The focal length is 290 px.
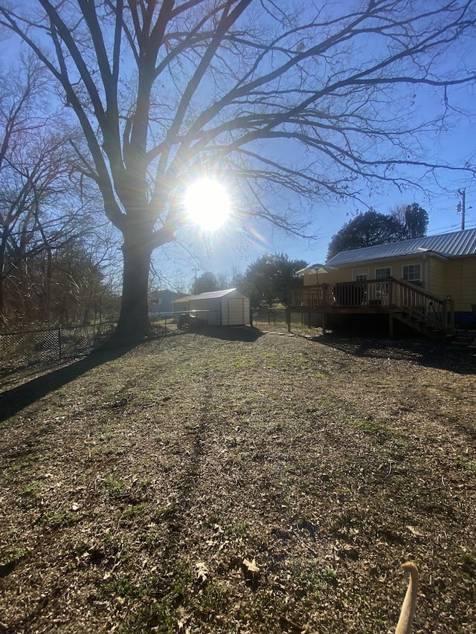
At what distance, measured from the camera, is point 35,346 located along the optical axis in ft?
29.0

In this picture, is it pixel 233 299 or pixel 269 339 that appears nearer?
pixel 269 339

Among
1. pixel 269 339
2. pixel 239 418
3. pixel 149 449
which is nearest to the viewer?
pixel 149 449

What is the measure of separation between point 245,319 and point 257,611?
1786 cm

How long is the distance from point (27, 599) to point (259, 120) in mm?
13218

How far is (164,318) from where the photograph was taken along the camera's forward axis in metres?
21.3

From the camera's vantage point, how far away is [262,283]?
106 feet

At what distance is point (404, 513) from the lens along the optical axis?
2.01 meters

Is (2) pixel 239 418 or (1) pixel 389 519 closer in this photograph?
(1) pixel 389 519

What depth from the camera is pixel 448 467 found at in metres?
2.56

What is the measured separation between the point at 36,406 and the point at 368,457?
16.0 feet

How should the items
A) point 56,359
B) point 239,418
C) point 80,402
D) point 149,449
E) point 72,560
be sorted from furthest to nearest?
point 56,359
point 80,402
point 239,418
point 149,449
point 72,560

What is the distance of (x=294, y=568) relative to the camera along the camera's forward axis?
63.6 inches

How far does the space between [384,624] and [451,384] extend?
16.6 feet

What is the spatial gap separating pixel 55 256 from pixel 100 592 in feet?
63.9

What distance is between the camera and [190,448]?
3.01m

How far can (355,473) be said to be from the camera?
251 centimetres

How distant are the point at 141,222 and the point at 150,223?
0.44 meters

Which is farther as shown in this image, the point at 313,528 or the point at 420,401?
the point at 420,401

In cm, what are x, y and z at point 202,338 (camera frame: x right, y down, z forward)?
(-154, 94, 1252)

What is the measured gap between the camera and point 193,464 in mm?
2713

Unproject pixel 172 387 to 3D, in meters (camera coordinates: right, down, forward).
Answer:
(-1.20, 1.31, 5.29)

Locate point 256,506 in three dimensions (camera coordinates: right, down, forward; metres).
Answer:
(0.14, 1.41, 2.13)
